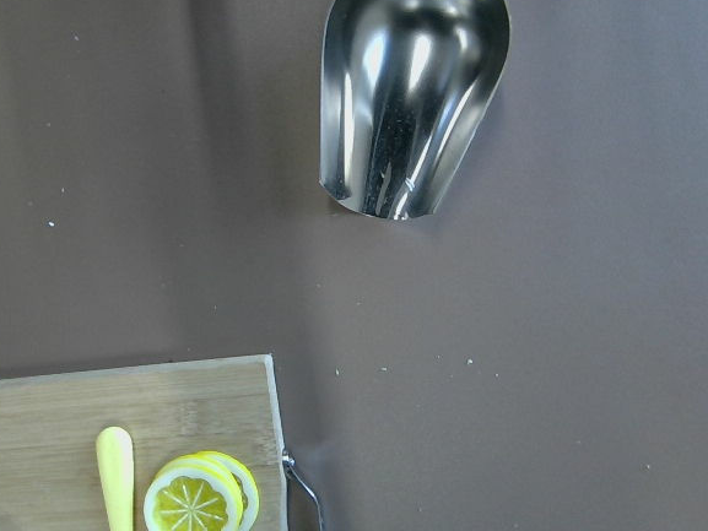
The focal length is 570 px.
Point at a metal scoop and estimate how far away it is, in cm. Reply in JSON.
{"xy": [417, 25], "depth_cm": 30.7}
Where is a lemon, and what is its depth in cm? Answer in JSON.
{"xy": [194, 494], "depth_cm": 33.6}
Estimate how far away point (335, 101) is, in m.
0.31
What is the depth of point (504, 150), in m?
0.33
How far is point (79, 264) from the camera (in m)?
0.36
